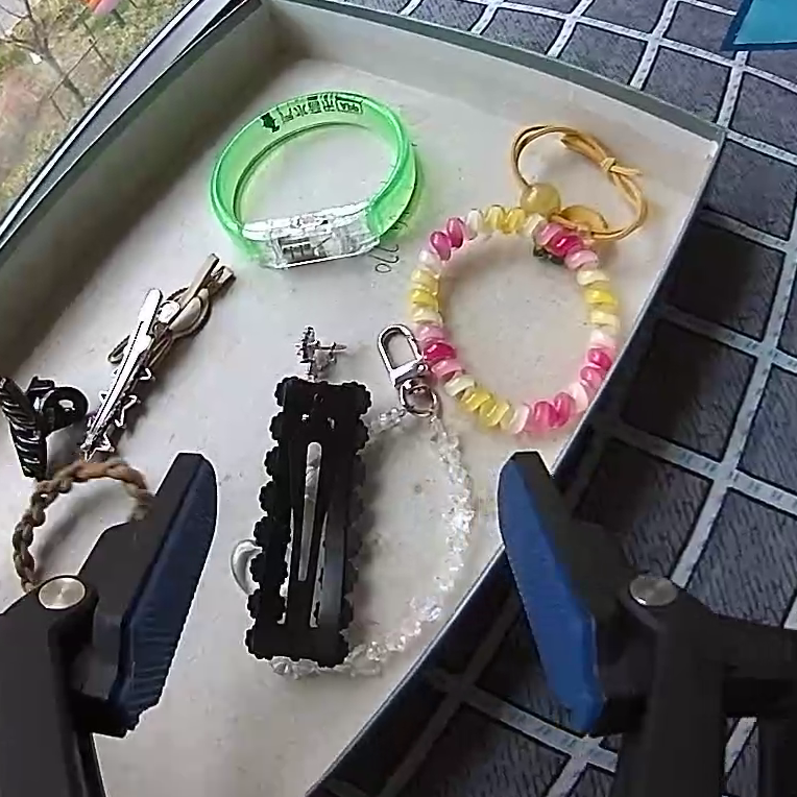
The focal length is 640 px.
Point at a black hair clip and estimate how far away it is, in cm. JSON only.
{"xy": [310, 497], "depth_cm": 17.3}
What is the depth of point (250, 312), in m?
0.220
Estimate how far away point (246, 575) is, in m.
0.175
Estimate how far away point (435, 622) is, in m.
0.158
